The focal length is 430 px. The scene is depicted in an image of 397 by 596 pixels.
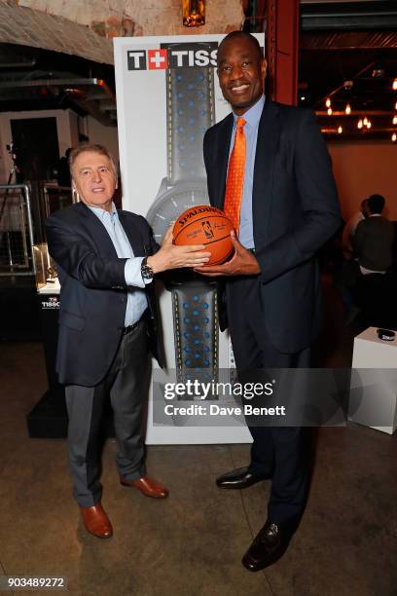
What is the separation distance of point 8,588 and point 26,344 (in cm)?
344

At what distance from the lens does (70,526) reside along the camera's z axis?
211 cm

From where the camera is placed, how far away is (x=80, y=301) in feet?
6.16

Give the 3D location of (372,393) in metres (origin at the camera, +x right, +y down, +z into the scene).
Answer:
(1.18, 0.65, 2.95)

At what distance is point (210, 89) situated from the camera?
2303 millimetres

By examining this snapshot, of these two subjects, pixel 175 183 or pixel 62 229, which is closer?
pixel 62 229

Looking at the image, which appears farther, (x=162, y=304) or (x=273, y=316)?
(x=162, y=304)

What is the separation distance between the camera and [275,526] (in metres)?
1.90

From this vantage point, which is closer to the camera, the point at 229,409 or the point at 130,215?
the point at 130,215

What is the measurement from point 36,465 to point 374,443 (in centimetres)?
211

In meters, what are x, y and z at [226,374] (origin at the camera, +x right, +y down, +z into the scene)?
(0.17, 0.47, 2.66)

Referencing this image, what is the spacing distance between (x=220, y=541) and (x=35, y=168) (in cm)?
1043

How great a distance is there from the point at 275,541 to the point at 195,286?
52.5 inches

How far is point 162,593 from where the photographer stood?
1727 millimetres

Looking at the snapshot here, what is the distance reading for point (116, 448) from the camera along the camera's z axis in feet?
9.15

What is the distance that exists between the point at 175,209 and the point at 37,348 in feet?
10.0

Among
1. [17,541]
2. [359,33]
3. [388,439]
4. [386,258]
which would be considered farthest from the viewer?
[386,258]

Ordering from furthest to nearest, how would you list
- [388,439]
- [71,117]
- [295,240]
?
[71,117]
[388,439]
[295,240]

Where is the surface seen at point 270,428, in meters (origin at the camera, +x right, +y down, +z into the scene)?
(0.34, 0.63, 2.09)

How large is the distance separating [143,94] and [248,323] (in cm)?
135

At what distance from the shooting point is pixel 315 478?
7.97 feet

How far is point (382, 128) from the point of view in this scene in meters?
10.5

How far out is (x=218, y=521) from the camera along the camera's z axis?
2117 millimetres
